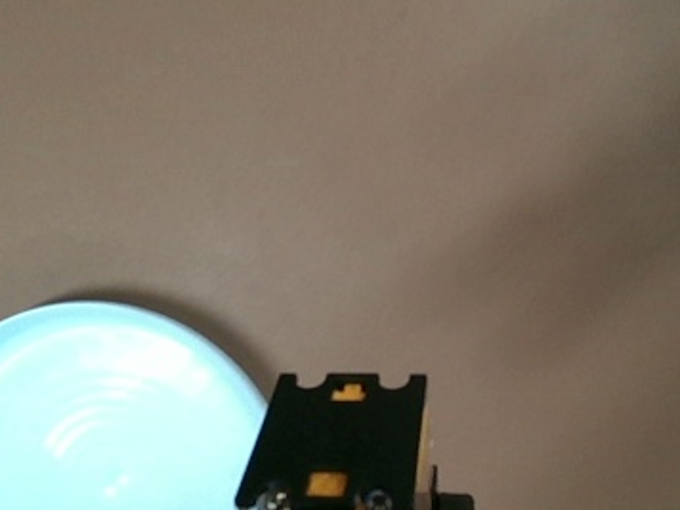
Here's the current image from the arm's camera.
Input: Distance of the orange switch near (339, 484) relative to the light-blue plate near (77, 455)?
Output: Somewhere around 28.8 cm.
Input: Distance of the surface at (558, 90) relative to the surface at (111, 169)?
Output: Somewhere around 20.9 cm.
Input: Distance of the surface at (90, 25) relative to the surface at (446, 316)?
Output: Somewhere around 21.1 cm.
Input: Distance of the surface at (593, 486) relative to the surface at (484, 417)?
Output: Somewhere around 6.4 cm.
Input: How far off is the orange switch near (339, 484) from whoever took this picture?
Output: 11.5 cm or so.
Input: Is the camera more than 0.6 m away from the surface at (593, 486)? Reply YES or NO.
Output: NO.
